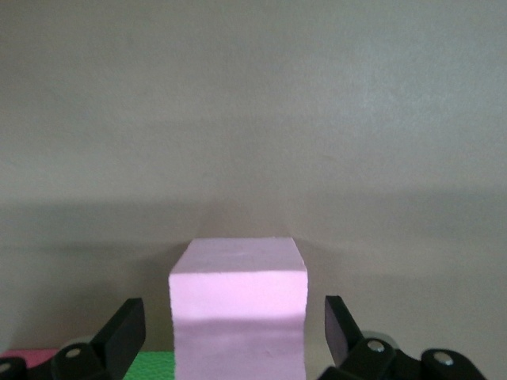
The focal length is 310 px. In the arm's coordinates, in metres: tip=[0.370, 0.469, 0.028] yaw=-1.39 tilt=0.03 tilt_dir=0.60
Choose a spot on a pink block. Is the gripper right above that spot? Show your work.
Pink block: pixel (238, 313)
Going straight down, the gripper lands at: (235, 302)
Offset right in the picture ≈ 0.004 m
Offset up in the picture ≈ 0.011 m, after correcting for the viewing angle (in raw pixels, the point is below the landing spot)
Picture right, in the arm's axes = (cos(yaw), sin(yaw)) = (cos(-1.39), sin(-1.39)) = (0.180, -0.984)
Picture up, in the arm's axes = (-sin(yaw), cos(yaw)) = (0.984, 0.180)
Move = offset right × picture right + offset up × picture up = 0.004 × (0.180, -0.984) + 0.011 × (0.984, 0.180) = (0.012, -0.002) m
New position = tip + move = (0.370, 0.469) + (0.012, -0.002) = (0.382, 0.467) m
Length of the move = √(0.012² + (-0.002)²) = 0.012 m
Lined up (within 0.02 m)? 0.012 < 0.02, so yes
